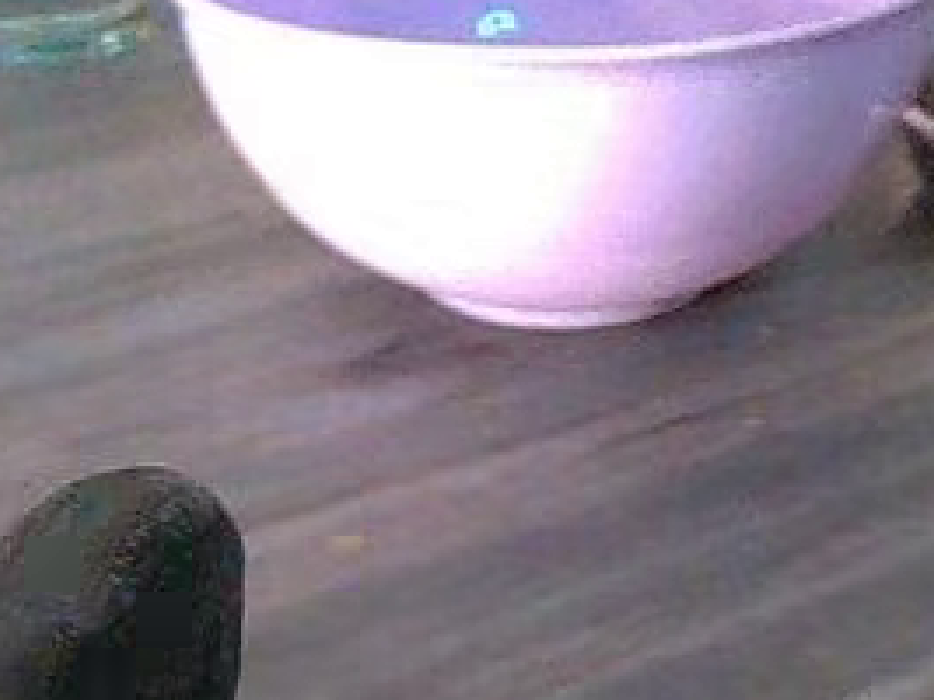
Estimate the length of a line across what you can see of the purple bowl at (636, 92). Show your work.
Physical size ≈ 11.8 cm
Edges: (204, 92), (911, 92)
Size in pixels = 911 - 204 = 707 px
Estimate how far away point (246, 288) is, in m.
0.280
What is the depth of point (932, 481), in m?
0.218
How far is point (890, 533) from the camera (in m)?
0.207
